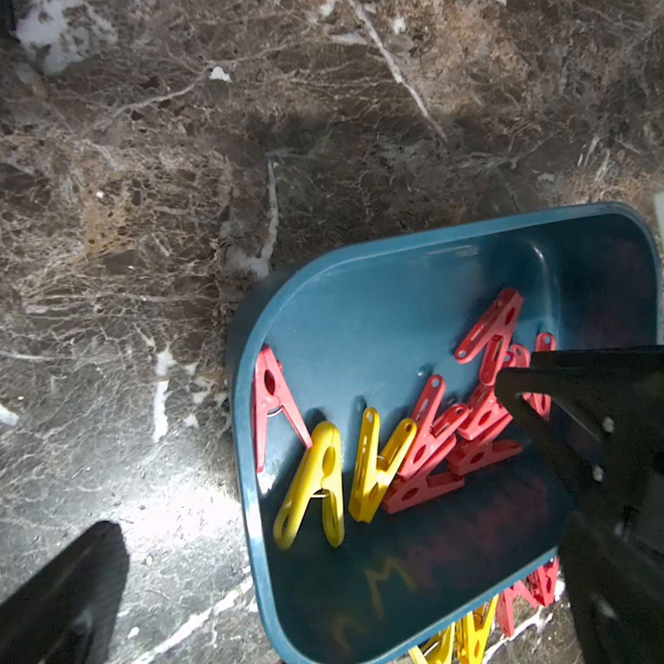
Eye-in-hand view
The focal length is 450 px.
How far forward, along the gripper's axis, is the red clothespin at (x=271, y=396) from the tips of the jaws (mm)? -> 102mm
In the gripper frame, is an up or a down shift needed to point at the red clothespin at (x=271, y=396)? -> down
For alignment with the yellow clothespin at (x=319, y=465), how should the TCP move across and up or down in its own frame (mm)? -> 9mm to the left, then 87mm down
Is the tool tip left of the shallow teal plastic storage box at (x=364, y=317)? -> yes
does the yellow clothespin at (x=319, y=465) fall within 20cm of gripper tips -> yes
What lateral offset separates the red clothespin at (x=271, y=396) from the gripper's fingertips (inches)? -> 1.2in to the left
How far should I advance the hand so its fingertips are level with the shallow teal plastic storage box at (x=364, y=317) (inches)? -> 5.7in
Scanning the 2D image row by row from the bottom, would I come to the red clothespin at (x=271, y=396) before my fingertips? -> no
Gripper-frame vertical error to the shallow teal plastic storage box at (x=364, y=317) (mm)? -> 37mm down
